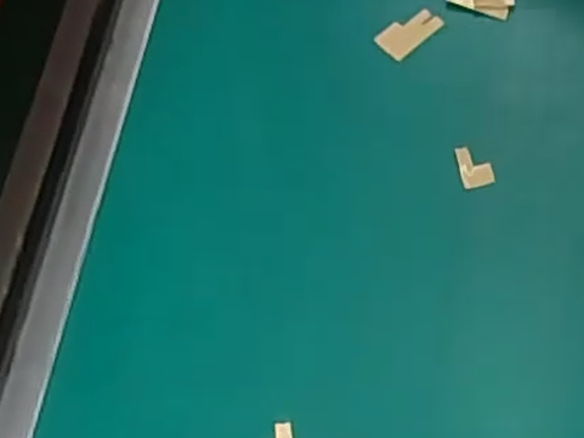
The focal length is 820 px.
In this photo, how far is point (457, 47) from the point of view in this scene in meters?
0.36

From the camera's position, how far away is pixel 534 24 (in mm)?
351

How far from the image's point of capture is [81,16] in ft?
1.33

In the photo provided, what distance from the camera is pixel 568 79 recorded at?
0.34 meters

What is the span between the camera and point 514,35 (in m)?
0.35

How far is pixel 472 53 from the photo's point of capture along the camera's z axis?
355mm
